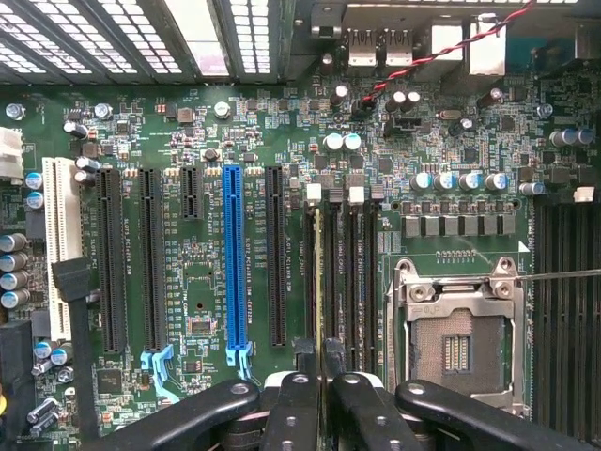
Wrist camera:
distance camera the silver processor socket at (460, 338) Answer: 20 cm.
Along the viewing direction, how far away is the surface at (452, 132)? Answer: 19 cm.
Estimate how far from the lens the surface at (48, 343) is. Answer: 18 cm.
